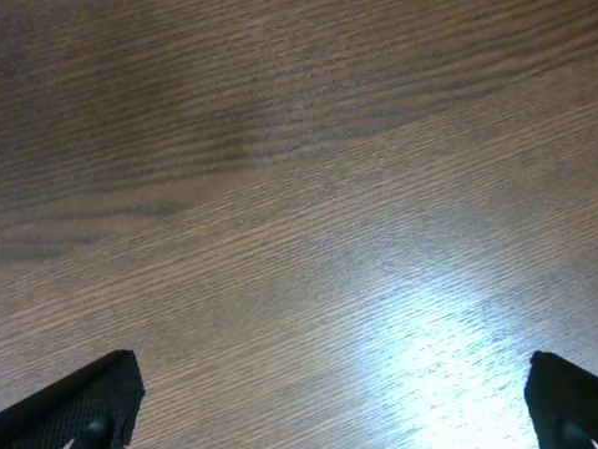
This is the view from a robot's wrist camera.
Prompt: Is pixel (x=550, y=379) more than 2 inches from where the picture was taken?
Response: Yes.

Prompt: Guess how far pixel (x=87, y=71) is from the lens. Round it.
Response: About 7 inches.

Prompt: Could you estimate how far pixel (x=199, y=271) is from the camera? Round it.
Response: About 7 inches.

